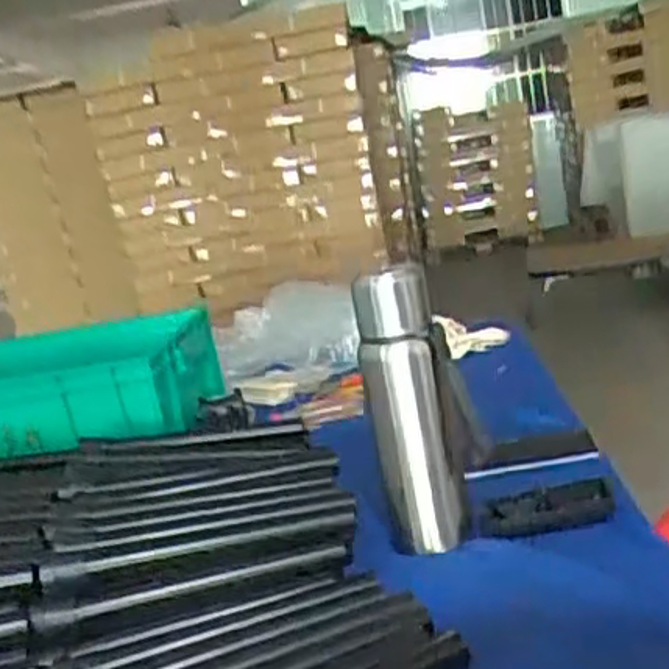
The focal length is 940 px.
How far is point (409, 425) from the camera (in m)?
0.784
